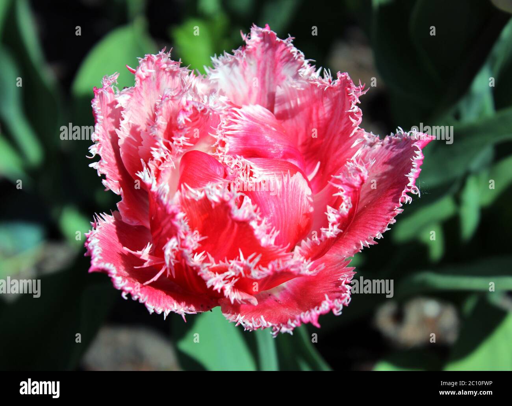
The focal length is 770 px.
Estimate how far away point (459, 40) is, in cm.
27.2
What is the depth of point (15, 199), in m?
0.374
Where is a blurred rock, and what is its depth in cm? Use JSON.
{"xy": [129, 350], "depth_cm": 34.8}
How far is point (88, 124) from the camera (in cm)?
30.4
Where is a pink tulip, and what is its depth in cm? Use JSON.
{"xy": [244, 184], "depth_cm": 20.0}
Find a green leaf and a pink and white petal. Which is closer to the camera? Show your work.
Green leaf: pixel (211, 343), depth: about 26.1 cm
Pink and white petal: pixel (112, 154), depth: about 20.5 cm
Comparison: 20.5 < 26.1
Closer: pink and white petal
